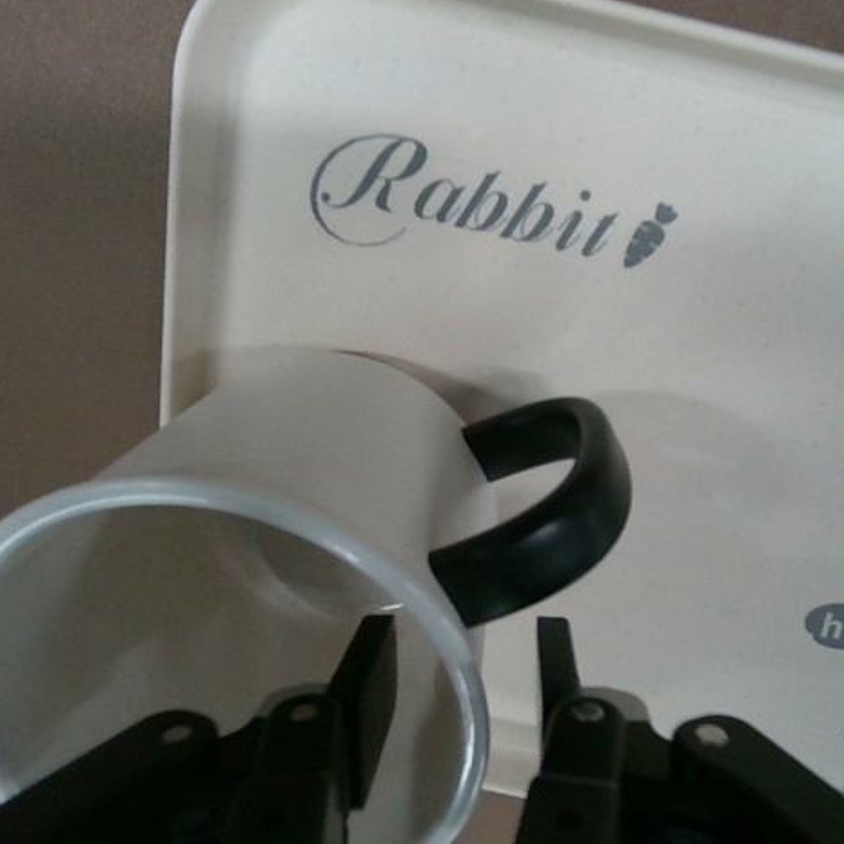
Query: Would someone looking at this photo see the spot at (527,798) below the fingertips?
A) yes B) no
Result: A) yes
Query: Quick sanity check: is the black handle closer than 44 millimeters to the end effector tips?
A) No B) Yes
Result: A) No
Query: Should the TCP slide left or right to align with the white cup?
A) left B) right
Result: A) left
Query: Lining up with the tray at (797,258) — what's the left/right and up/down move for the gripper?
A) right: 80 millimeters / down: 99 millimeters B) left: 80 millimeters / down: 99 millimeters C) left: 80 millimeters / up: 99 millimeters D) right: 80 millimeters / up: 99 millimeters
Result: D) right: 80 millimeters / up: 99 millimeters
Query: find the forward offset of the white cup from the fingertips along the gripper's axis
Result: 20 millimeters
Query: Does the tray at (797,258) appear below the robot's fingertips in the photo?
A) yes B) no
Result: B) no
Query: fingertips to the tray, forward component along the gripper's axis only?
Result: 13 millimeters
